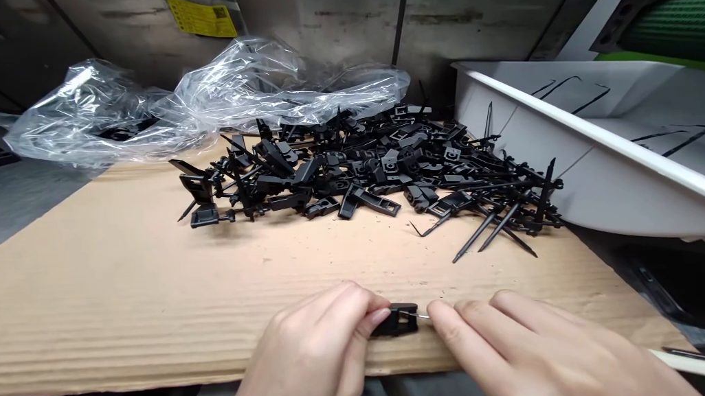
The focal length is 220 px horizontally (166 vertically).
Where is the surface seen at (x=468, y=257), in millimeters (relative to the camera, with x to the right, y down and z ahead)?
(104, 70, 199)

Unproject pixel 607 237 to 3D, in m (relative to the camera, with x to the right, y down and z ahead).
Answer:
(0.255, 0.052, 0.220)

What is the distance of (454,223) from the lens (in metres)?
0.228

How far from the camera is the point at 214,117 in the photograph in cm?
24.3

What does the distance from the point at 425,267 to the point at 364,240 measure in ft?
0.200

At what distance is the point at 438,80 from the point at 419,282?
0.563m

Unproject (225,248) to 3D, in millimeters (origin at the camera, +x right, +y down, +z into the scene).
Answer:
(-119, 63, 208)

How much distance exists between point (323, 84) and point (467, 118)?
27.9 centimetres

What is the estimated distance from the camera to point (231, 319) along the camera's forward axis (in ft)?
0.544

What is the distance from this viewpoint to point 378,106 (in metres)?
0.303

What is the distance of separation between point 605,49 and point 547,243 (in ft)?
1.366

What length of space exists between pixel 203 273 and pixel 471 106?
1.554 feet

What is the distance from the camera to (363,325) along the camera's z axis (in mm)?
136

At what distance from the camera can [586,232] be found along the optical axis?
0.730ft

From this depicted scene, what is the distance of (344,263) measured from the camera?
0.196m

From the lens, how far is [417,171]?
0.256m

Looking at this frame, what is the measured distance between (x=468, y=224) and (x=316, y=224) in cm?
15.8

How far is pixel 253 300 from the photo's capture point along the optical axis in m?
0.173
